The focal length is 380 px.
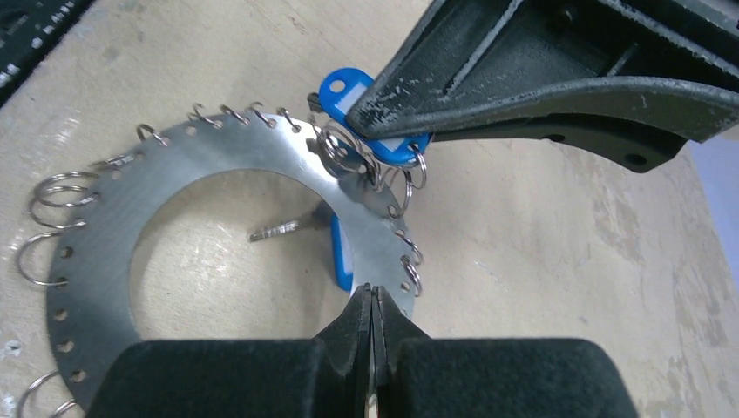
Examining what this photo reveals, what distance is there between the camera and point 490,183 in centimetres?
29.8

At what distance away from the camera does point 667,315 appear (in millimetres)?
365

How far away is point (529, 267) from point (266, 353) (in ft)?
0.924

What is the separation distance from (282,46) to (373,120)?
0.145 m

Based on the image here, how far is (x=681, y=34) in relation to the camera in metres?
0.110

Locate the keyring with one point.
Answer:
(113, 235)

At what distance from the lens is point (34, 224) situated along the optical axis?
0.145 m

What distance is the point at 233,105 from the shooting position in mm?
208

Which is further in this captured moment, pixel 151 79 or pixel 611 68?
pixel 151 79

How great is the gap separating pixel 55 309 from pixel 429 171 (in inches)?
8.39

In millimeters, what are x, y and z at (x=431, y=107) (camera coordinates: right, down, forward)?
(19, -37, 131)

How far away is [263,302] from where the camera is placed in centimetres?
17.8

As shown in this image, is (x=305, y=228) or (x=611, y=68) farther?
(x=305, y=228)

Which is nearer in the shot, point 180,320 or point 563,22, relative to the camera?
point 563,22

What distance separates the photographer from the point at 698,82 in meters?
0.113

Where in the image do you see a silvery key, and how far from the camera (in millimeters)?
[281,230], 195 millimeters

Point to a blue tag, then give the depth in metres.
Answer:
(342, 257), 0.193 metres

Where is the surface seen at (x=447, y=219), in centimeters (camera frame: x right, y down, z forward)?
(4.9, 0.4, 25.9)

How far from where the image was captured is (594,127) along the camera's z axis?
140mm

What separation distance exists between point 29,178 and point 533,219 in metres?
0.314
